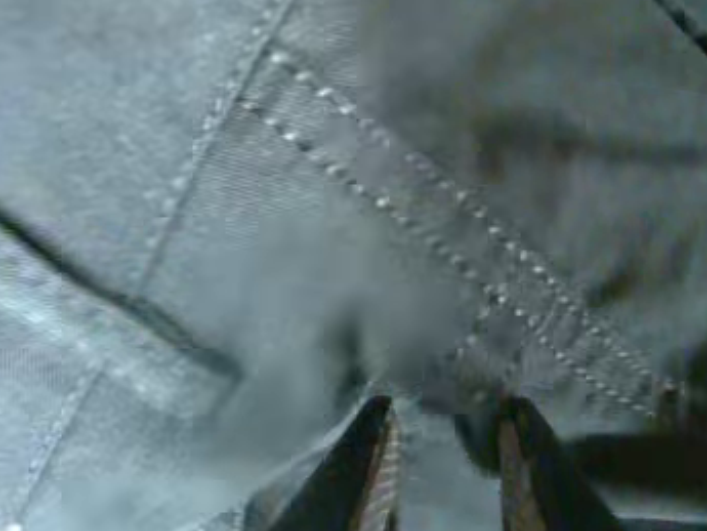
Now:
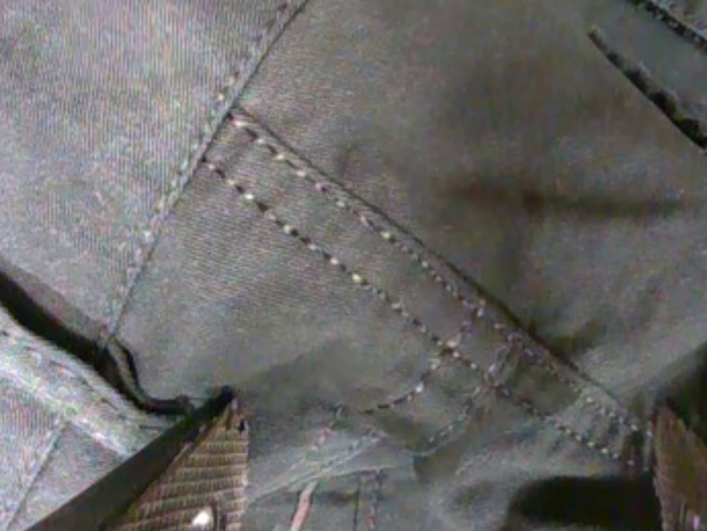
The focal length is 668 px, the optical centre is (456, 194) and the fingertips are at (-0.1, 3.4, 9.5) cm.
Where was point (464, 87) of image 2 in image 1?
[503, 23]
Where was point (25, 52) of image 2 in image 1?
out of view
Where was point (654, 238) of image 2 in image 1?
[691, 187]
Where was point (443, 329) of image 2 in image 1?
[490, 275]
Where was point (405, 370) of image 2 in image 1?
[455, 318]
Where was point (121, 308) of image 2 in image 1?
[151, 261]
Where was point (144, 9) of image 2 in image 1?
out of view
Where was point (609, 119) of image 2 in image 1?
[650, 62]
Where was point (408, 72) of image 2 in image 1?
[448, 6]
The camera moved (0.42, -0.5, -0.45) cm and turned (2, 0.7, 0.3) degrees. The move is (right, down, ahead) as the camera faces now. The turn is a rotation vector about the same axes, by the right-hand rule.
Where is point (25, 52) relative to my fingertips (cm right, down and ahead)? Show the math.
Same point in image 1: out of view, so can't triangulate
Estimated depth ≈ 8.4 cm
Right of the camera = (x − centre x) × depth ÷ focal length = (25 − 456) × 8.4 ÷ 668 = -5.4 cm
Down from the camera = (y − centre y) × depth ÷ focal length = (52 − 194) × 8.4 ÷ 668 = -1.8 cm
From the fingertips = (right, down, depth) − fingertips = (-5.4, -1.8, 8.4) − (-0.1, 3.4, 9.5) = (-5.3, -5.2, -1.1) cm
Between the fingers? no
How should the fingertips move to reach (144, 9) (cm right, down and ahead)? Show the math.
Same point in image 1: out of view, so can't triangulate
Estimated depth ≈ 8.2 cm
Right of the camera = (x − centre x) × depth ÷ focal length = (144 − 456) × 8.2 ÷ 668 = -3.8 cm
Down from the camera = (y − centre y) × depth ÷ focal length = (9 − 194) × 8.2 ÷ 668 = -2.3 cm
From the fingertips = (right, down, depth) − fingertips = (-3.8, -2.3, 8.2) − (-0.1, 3.4, 9.5) = (-3.7, -5.7, -1.3) cm
Between the fingers? no
